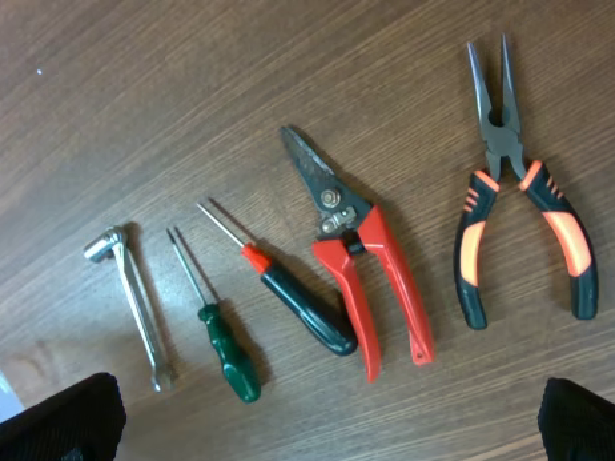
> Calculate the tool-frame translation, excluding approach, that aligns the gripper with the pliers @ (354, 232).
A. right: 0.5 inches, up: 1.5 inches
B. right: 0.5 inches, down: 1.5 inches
B
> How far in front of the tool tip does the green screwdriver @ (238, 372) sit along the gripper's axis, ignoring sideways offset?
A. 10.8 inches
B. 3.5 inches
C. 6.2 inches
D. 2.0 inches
C
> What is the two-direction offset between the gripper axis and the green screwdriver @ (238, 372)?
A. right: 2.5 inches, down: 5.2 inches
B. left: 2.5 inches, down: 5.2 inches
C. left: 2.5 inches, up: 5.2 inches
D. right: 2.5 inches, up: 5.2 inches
B
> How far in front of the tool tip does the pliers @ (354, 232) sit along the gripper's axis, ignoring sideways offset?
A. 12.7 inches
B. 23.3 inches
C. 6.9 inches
C
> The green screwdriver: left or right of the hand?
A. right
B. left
B
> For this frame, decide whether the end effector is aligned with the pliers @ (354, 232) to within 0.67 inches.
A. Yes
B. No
B
